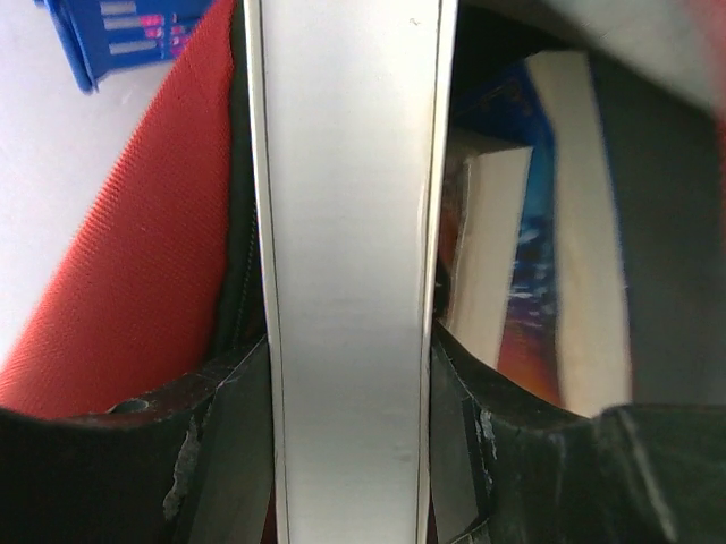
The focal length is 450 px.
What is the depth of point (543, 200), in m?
0.189
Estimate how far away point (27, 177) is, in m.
0.455
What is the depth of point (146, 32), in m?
0.317
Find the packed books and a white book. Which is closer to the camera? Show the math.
Packed books: pixel (499, 261), depth ≈ 20.2 cm
White book: pixel (346, 226), depth ≈ 10.8 cm
Depths: 10.8 < 20.2
Closer to the camera: white book
